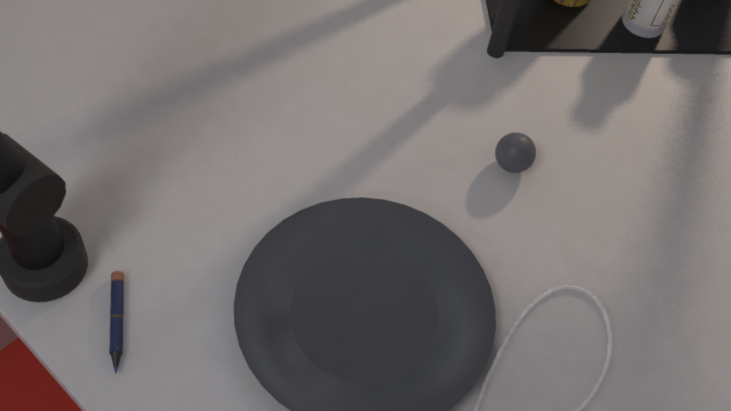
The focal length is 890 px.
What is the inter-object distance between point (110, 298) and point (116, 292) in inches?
0.53

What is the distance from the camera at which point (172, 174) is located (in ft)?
2.975

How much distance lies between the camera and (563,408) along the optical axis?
0.803 meters

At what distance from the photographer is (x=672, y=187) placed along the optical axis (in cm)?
95.3

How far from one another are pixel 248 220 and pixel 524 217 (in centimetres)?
28.3

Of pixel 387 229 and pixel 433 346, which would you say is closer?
pixel 433 346

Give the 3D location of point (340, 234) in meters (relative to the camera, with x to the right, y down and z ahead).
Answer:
(-0.025, 0.029, 0.873)

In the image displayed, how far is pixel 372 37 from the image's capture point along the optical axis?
1037mm

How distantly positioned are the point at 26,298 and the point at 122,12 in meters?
0.377

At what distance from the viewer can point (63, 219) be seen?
2.717ft

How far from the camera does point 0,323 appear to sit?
1619 mm

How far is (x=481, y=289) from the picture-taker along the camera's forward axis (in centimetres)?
84.4

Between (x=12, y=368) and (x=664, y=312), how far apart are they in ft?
4.119

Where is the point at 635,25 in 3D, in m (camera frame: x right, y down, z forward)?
(0.323, -0.215, 1.059)

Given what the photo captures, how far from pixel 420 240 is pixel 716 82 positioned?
437 millimetres

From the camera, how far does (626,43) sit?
3.474 ft

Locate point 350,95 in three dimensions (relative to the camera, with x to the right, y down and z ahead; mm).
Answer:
(-17, -122, 985)

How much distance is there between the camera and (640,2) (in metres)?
1.035

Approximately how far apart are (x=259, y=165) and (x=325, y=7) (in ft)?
0.802
